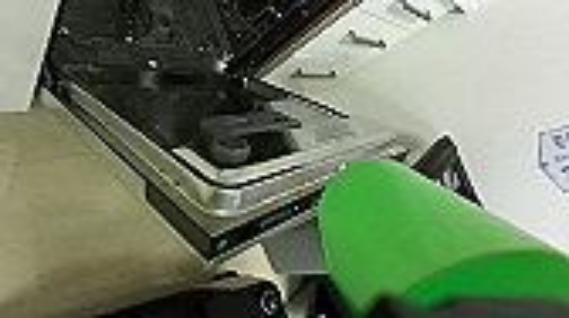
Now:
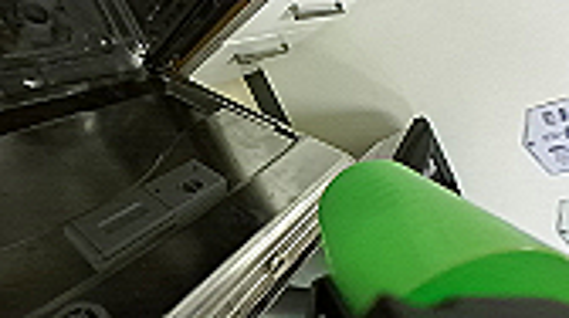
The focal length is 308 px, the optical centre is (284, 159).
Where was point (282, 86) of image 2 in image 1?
hidden
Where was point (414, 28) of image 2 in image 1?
[443, 65]
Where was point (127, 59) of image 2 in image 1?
[212, 64]
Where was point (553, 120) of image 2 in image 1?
[563, 143]
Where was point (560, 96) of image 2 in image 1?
[568, 124]
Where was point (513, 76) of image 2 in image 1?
[526, 106]
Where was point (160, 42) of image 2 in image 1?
[244, 51]
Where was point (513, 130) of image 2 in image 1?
[528, 152]
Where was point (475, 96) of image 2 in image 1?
[495, 122]
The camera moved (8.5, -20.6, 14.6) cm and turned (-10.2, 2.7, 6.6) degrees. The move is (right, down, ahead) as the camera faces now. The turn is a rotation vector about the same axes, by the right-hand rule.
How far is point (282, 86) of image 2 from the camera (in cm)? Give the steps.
Match in image 1: hidden, so can't triangulate
Depth by eye ~ 124.2 cm
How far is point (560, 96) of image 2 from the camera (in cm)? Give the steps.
Match in image 1: (568, 124)
Lens distortion: small
With the camera's turn undone = (568, 124) rotated by (10.2, -2.7, -6.6) degrees = (545, 37)
Parallax in y = 37 - 96 = -59 px
Pixels from centre = 37 - 159 = -122 px
Depth = (focal length * move down - pixels from centre * move ahead) / parallax = (308 * (-20.6) - (-122) * 14.6) / (-59) = (-6344.8 - (-1781.2)) / (-59) = -4563.6 / (-59) = 77.3 cm
